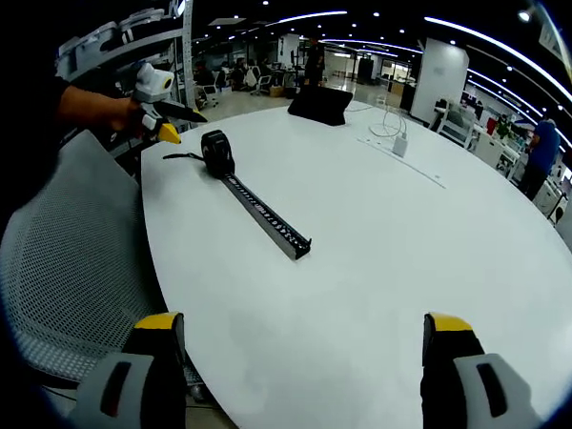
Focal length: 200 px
What's the depth to pixel [273, 164]?
roughly 42.2 centimeters
What's the depth to pixel [211, 293]?
roughly 21.3 centimeters
What's the depth to pixel [460, 158]?
roughly 56.1 centimeters
What's the depth to pixel [406, 281]?
roughly 22.0 centimeters
What's the depth to pixel [396, 380]?
roughly 13.1 centimeters
